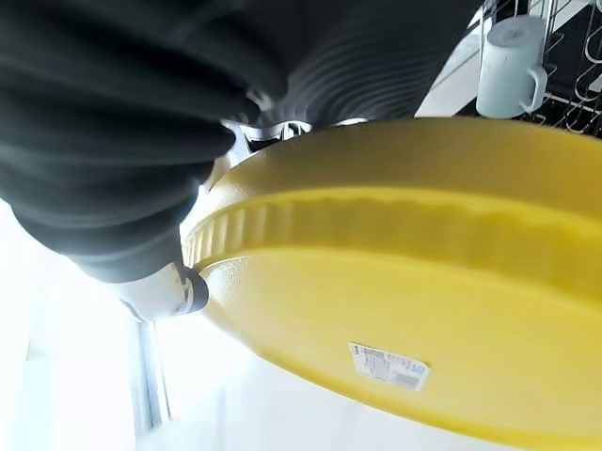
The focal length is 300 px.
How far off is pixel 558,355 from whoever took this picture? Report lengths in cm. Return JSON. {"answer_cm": 11.5}
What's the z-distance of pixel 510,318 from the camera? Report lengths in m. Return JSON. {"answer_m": 0.109}
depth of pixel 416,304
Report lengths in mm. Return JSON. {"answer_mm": 119}
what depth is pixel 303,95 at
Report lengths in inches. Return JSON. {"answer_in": 3.0}
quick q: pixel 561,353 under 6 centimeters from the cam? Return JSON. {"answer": false}
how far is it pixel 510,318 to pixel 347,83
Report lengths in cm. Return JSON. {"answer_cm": 10.1}
